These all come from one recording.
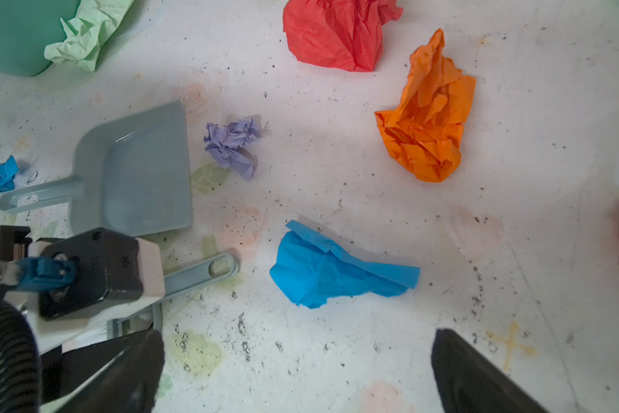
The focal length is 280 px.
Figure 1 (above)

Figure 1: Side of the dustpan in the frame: left.
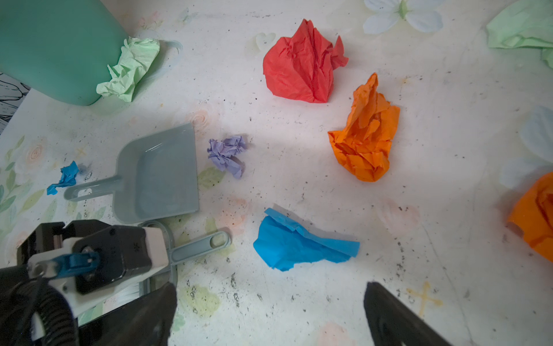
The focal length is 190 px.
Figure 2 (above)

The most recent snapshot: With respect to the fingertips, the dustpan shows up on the left side of the frame.
